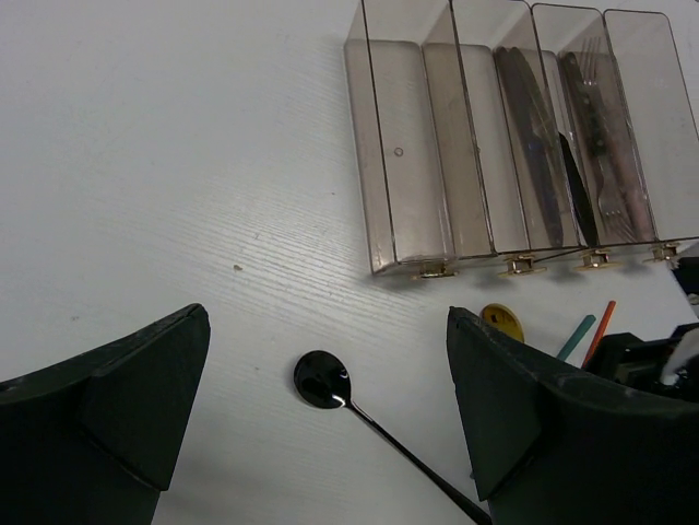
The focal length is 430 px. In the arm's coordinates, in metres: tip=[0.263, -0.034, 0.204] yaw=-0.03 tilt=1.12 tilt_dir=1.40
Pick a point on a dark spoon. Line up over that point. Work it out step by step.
Dark spoon: pixel (321, 377)
Where the gripper would land: (270, 339)
Gap right in the picture ≈ 0.038 m
Gap up in the picture ≈ -0.029 m
Picture right, in the arm's axes = (cos(yaw), sin(yaw)) = (cos(-0.03), sin(-0.03)) = (1.000, -0.030)
Picture up, in the arm's axes = (-sin(yaw), cos(yaw)) = (0.030, 1.000)
Move = gap right · picture right + gap up · picture up = 0.038 · (1.000, -0.030) + (-0.029) · (0.030, 1.000) = (0.037, -0.030) m
New position = tip + move = (0.263, -0.034) + (0.037, -0.030) = (0.300, -0.064) m
Distance to move = √(0.037² + (-0.030)²) = 0.048 m
Lined up before moving (within 0.02 m)? 0.048 ≥ 0.02, so no
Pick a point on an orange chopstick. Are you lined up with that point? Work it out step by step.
Orange chopstick: pixel (613, 303)
Where the gripper would land: (270, 339)
Gap right in the picture ≈ 0.325 m
Gap up in the picture ≈ 0.037 m
Picture right, in the arm's axes = (cos(yaw), sin(yaw)) = (cos(-0.03), sin(-0.03)) = (1.000, -0.030)
Picture up, in the arm's axes = (-sin(yaw), cos(yaw)) = (0.030, 1.000)
Move = gap right · picture right + gap up · picture up = 0.325 · (1.000, -0.030) + 0.037 · (0.030, 1.000) = (0.326, 0.027) m
New position = tip + move = (0.263, -0.034) + (0.326, 0.027) = (0.589, -0.007) m
Distance to move = √(0.326² + 0.027²) = 0.327 m
Lined up (within 0.02 m)? 0.327 ≥ 0.02, so no
